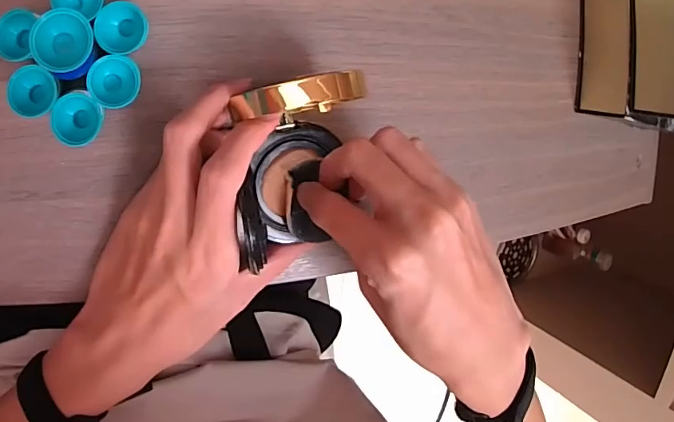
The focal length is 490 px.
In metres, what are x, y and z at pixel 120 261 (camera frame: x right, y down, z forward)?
(-0.117, 0.030, 0.250)

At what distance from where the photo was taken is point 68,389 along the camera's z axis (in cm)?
24.0

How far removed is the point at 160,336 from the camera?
0.24m

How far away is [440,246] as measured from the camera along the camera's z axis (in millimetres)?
220

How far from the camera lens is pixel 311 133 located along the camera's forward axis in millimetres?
286

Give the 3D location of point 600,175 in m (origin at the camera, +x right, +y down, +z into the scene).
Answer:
(0.277, -0.026, 0.454)

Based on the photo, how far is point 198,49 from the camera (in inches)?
10.20

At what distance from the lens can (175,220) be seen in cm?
22.6

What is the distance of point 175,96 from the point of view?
0.853ft

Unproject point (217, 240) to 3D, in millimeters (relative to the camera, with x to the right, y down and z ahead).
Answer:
(-55, 14, 223)

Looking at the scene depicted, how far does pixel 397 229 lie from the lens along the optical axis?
0.22 metres

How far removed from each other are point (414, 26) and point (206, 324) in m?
0.23

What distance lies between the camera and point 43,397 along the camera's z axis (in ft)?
0.78

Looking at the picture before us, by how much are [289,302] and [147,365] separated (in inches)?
8.48
